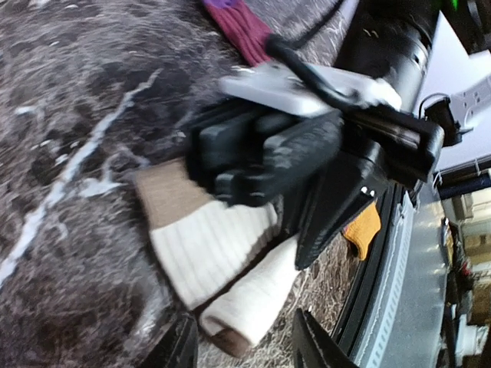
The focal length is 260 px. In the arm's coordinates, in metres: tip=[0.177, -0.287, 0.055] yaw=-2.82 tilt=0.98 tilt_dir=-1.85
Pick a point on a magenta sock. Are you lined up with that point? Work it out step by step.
Magenta sock: at (244, 30)
Where the gripper would land if it went straight down: (199, 312)
Gap right in the image: about 0.033 m
Gap up in the image: about 0.214 m
Image right, in the arm's axes = (cos(yaw), sin(yaw)) = (cos(-2.82), sin(-2.82)) = (-0.949, -0.316)
Image up, in the arm's axes = (-sin(yaw), cos(yaw)) = (0.316, -0.949)
Move = gap right * image right + gap up * image up = 0.033 * (-0.949, -0.316) + 0.214 * (0.316, -0.949) = (0.036, -0.214) m
Target = tip + move = (0.177, -0.287) + (0.036, -0.214) = (0.213, -0.501) m
Distance to move = sqrt(0.036^2 + (-0.214)^2) = 0.217 m
Lined up (within 0.02 m)? 0.217 >= 0.02, so no
